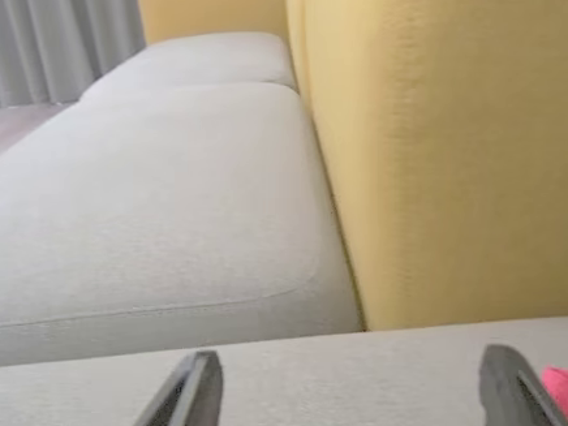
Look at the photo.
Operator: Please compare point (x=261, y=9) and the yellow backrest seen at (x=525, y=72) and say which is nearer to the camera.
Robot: The yellow backrest seen at (x=525, y=72)
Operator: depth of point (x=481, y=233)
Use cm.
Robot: 51.4cm
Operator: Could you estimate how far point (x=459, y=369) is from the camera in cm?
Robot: 38.4cm
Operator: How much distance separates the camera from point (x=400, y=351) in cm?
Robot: 41.6cm
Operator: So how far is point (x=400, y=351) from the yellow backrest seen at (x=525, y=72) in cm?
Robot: 22.3cm
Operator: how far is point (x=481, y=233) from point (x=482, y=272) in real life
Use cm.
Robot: 3.5cm
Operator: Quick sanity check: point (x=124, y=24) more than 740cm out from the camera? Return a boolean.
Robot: False
